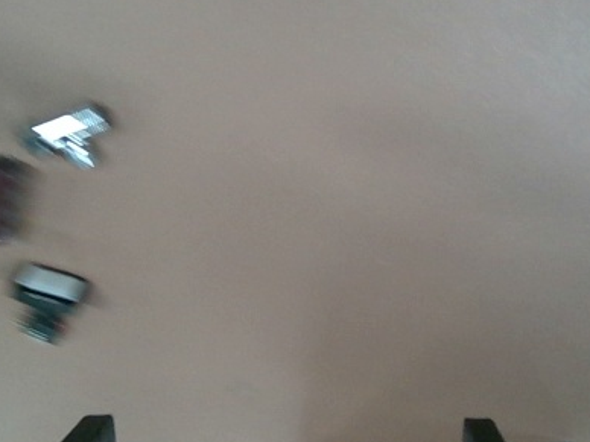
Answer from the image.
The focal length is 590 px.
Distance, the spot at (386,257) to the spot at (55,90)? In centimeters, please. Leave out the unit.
28.5
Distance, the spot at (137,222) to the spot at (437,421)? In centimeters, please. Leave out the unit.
33.6
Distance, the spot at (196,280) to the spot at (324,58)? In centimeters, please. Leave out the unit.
20.6
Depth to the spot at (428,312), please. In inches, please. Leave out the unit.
20.2
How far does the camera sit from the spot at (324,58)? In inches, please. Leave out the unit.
16.9
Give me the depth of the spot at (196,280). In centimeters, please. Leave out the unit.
49.3
